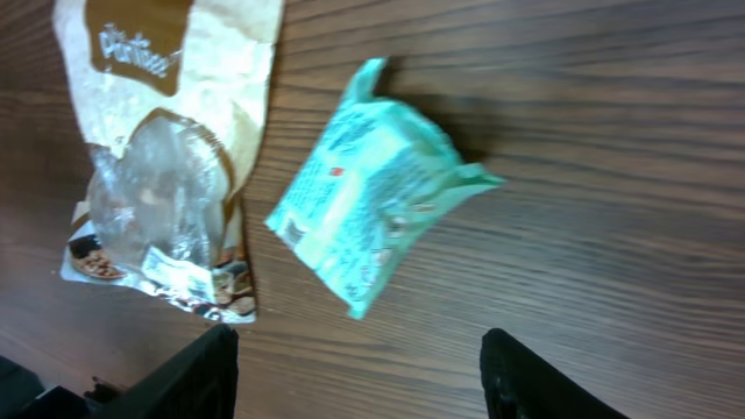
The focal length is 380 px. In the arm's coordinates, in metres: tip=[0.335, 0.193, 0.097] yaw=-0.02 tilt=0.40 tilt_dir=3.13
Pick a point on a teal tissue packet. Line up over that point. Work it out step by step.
Teal tissue packet: pixel (384, 178)
Where the gripper would land: (443, 218)
Offset right in the image ~ -0.023 m
Offset up in the image ~ 0.018 m
Image right, in the arm's axes = (cos(yaw), sin(yaw)) = (cos(-0.02), sin(-0.02)) = (1.000, -0.020)
Image up, in the arm's axes = (-sin(yaw), cos(yaw)) = (0.020, 1.000)
Move = offset right * image right + offset up * image up = -0.023 * (1.000, -0.020) + 0.018 * (0.020, 1.000) = (-0.023, 0.018) m
New position = tip + move = (0.335, 0.193) + (-0.023, 0.018) = (0.312, 0.211) m
Distance to move = sqrt((-0.023)**2 + 0.018**2) = 0.029 m
Lined up before moving (within 0.02 m)? 0.029 >= 0.02, so no
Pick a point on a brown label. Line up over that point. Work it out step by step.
Brown label: pixel (135, 27)
Where the gripper would land: (443, 218)
Offset right in the image ~ -0.167 m
Offset up in the image ~ 0.076 m
Image right, in the arm's axes = (cos(yaw), sin(yaw)) = (cos(-0.02), sin(-0.02)) = (1.000, -0.020)
Image up, in the arm's axes = (-sin(yaw), cos(yaw)) = (0.020, 1.000)
Move = offset right * image right + offset up * image up = -0.167 * (1.000, -0.020) + 0.076 * (0.020, 1.000) = (-0.165, 0.079) m
New position = tip + move = (0.335, 0.193) + (-0.165, 0.079) = (0.170, 0.272) m
Distance to move = sqrt((-0.165)**2 + 0.079**2) = 0.183 m
Lined up before moving (within 0.02 m)? 0.183 >= 0.02, so no
